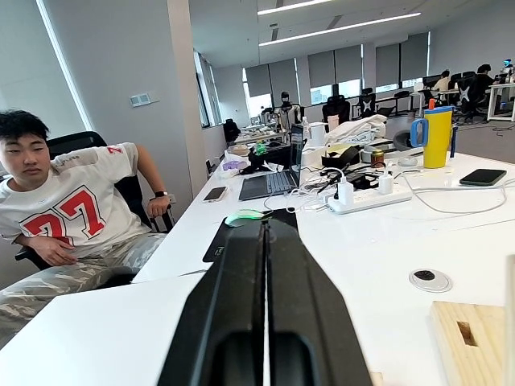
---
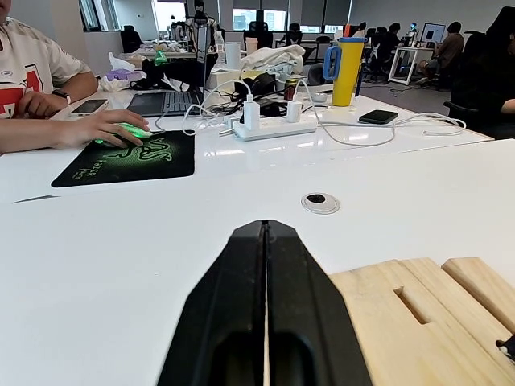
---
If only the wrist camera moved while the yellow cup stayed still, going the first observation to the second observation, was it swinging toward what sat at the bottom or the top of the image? the bottom
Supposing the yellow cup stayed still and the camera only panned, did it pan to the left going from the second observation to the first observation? yes
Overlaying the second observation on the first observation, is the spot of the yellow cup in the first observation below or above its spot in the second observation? below
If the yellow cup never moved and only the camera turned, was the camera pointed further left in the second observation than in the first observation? no
